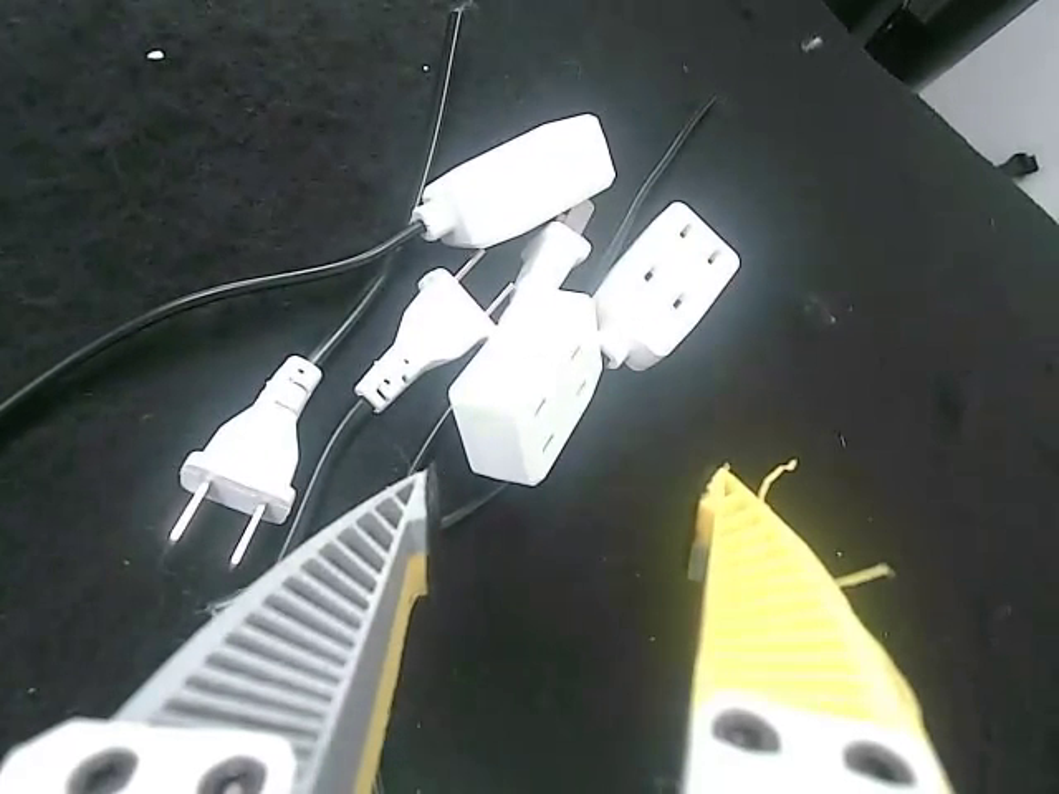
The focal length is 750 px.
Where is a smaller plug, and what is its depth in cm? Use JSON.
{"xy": [422, 331], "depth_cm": 19.5}
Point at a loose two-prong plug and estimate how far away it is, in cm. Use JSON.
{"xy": [249, 472], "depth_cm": 16.6}
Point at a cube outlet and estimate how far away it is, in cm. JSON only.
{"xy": [527, 397], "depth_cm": 17.4}
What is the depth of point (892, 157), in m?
0.332
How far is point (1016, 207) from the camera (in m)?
0.363
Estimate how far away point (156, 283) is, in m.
0.180
